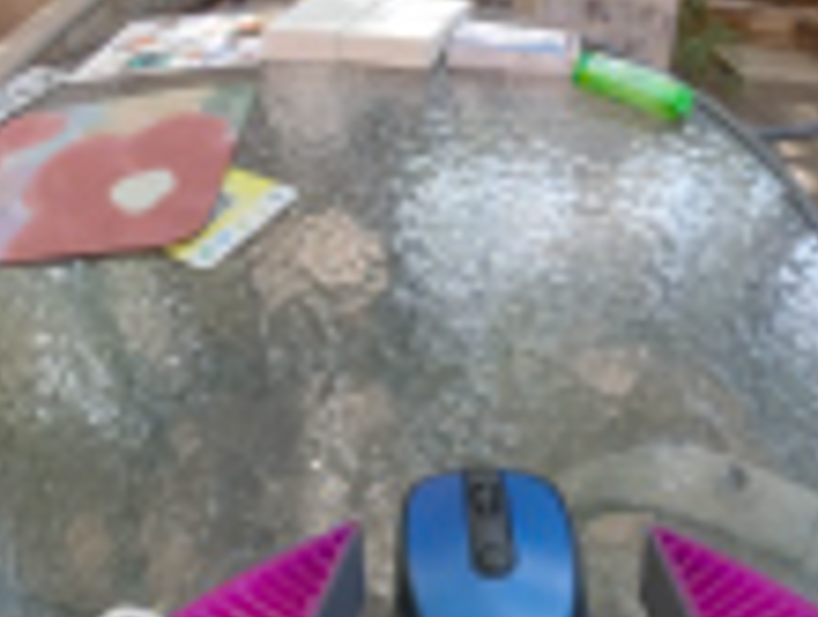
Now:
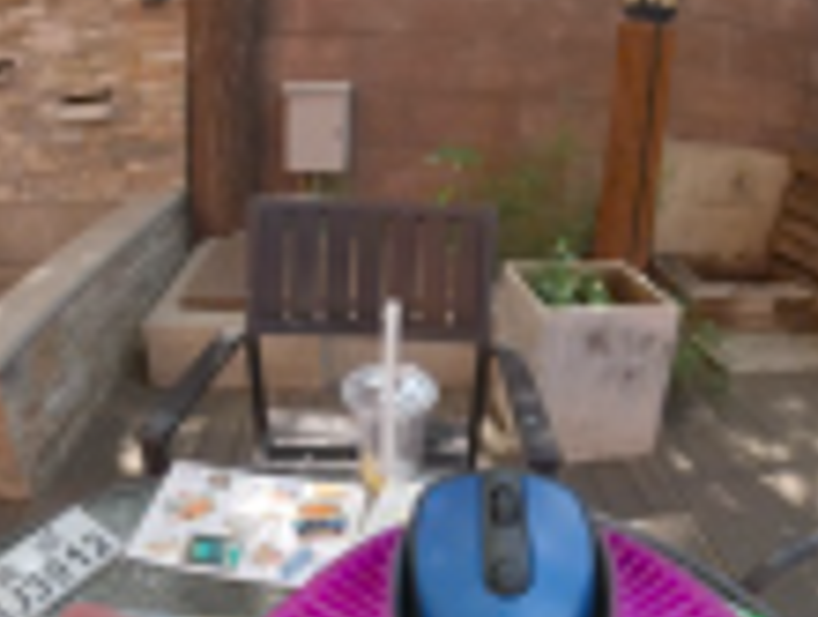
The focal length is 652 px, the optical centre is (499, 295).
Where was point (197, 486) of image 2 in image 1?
[146, 29]
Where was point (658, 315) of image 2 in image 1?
out of view
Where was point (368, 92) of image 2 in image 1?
out of view
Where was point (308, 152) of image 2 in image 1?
out of view
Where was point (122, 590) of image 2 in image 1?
[56, 100]
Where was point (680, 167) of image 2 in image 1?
out of view
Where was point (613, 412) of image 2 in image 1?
hidden
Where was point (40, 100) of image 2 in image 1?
out of view
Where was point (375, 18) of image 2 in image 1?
out of view
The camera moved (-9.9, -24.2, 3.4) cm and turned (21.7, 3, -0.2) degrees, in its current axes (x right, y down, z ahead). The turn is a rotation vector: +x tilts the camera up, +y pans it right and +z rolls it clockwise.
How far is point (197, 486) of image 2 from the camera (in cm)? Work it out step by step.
In image 1: (146, 29)
Lens distortion: too large to triangulate
Depth ~ 57.7 cm
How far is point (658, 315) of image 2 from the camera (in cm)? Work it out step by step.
In image 1: out of view, so can't triangulate
Depth ~ 180.0 cm
